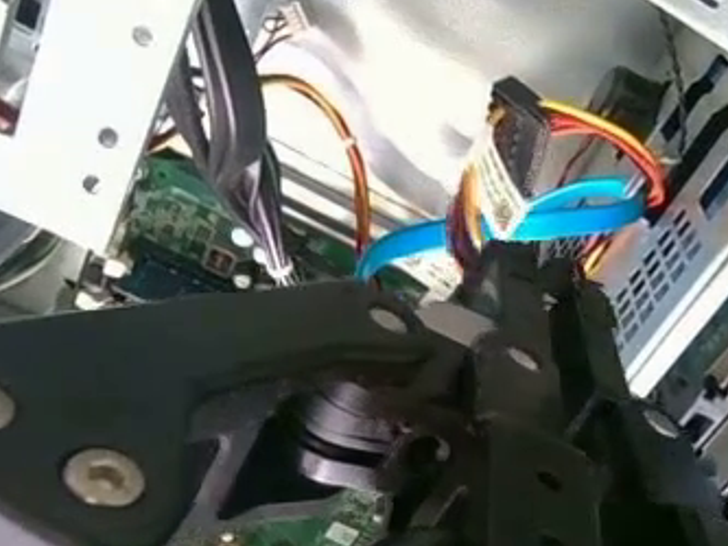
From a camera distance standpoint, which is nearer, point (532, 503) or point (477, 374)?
point (532, 503)

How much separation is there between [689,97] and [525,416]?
0.180 meters

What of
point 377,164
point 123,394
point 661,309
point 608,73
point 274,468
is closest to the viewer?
point 123,394

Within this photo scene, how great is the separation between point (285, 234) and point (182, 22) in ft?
0.374

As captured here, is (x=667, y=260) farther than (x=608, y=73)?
No

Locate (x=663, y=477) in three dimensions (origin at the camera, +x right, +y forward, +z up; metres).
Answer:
(0.039, 0.108, -0.027)

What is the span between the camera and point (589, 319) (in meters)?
0.143

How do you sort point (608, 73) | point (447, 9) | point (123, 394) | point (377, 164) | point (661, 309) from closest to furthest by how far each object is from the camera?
point (123, 394) → point (661, 309) → point (608, 73) → point (447, 9) → point (377, 164)

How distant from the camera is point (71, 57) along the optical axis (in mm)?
160

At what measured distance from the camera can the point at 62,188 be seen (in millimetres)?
171

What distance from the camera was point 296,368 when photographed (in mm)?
98

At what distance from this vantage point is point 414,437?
109 millimetres

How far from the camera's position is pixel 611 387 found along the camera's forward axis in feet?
0.410

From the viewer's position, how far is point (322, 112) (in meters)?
0.322

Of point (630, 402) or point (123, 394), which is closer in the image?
point (123, 394)

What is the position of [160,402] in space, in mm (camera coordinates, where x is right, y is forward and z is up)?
(-19, 82, -12)

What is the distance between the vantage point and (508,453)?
0.294 feet

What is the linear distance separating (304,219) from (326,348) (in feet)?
0.796

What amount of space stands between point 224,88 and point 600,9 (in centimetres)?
16.0

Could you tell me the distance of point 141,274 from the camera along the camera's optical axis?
1.080 ft

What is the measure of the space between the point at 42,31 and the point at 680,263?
5.55 inches

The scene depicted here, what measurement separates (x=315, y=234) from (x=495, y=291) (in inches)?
8.28

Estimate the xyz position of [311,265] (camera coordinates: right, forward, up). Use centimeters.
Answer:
(-1.6, 27.5, 0.2)
